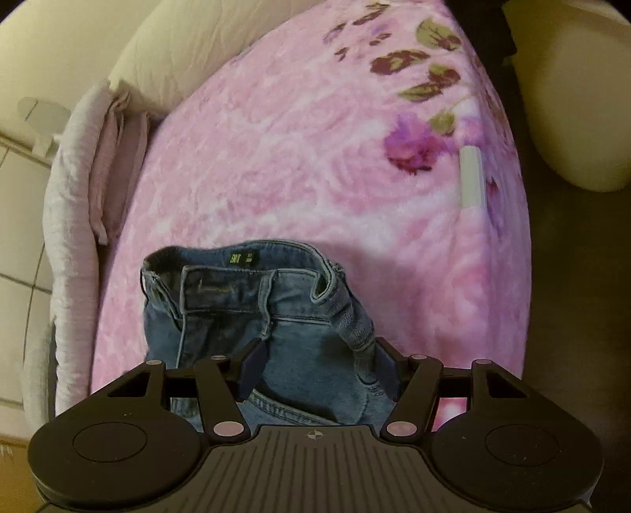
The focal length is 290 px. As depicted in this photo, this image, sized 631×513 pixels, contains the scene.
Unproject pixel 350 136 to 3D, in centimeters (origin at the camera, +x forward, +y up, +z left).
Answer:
(25.4, 12.1, -3.9)

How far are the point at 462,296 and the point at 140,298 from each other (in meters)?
0.503

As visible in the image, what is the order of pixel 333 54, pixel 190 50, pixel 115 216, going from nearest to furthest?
1. pixel 333 54
2. pixel 190 50
3. pixel 115 216

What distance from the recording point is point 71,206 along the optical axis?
22.42 inches

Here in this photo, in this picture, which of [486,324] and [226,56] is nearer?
[486,324]

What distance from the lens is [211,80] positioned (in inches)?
23.08

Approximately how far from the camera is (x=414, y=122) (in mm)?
214

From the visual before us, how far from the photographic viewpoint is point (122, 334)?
1.645ft

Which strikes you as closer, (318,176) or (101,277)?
(318,176)

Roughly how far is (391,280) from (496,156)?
145 millimetres

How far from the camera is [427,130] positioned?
0.206m

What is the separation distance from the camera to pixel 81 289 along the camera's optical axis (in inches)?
24.21

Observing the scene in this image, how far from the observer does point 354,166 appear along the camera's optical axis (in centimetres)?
24.3

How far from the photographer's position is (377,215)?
0.216 metres

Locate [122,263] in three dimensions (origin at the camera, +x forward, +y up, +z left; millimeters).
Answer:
(605, 10, 440)

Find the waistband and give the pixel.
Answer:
(237,272)

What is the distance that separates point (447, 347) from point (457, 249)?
2.47 inches

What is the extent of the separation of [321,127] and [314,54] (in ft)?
0.521
